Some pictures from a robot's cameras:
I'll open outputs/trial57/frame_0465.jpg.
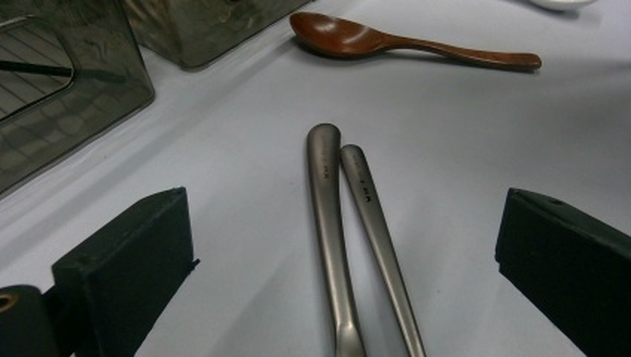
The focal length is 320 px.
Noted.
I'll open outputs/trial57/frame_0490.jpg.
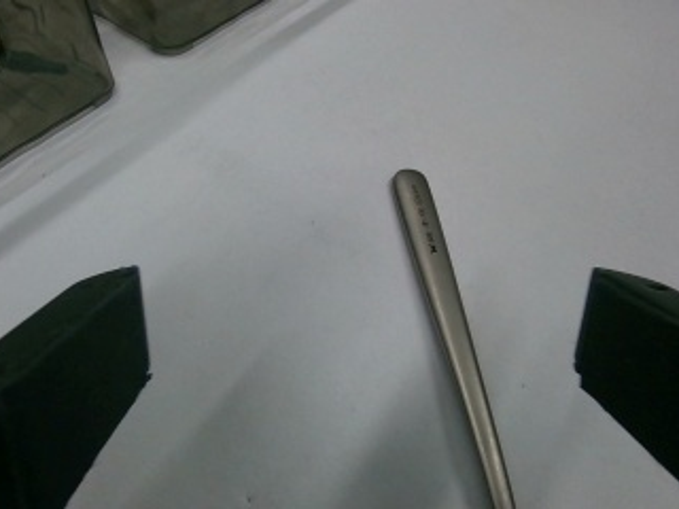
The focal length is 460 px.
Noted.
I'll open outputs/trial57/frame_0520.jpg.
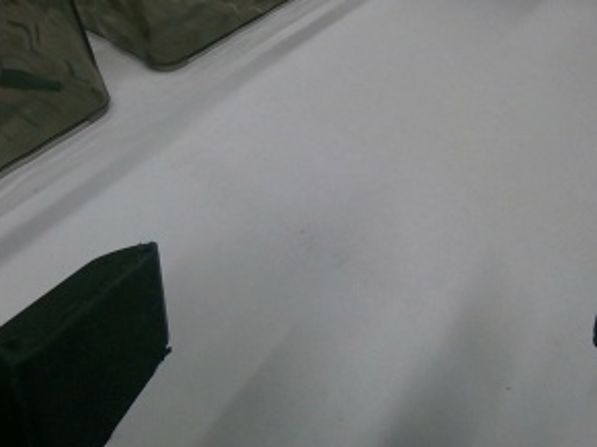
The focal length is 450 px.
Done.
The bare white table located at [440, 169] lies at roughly 0.175 m from the camera.
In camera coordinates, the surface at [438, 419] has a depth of 0.118 m.
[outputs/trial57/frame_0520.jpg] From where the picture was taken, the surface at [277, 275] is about 0.145 m away.
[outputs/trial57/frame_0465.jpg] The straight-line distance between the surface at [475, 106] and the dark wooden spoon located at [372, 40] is 0.081 m.
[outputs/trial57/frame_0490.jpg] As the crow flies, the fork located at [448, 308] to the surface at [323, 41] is 0.142 m.
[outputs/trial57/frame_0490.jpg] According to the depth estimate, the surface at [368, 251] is 0.151 m from the camera.
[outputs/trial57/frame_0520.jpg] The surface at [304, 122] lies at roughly 0.189 m from the camera.
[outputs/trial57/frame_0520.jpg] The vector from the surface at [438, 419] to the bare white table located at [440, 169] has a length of 0.096 m.
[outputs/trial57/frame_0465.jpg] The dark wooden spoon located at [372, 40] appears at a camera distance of 0.221 m.
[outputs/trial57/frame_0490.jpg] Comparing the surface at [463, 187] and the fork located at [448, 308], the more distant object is the surface at [463, 187].
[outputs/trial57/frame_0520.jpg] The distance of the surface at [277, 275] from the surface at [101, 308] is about 0.079 m.
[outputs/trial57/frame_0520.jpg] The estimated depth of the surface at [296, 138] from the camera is 0.183 m.
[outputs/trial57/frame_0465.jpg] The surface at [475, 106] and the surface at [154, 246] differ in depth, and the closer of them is the surface at [154, 246].
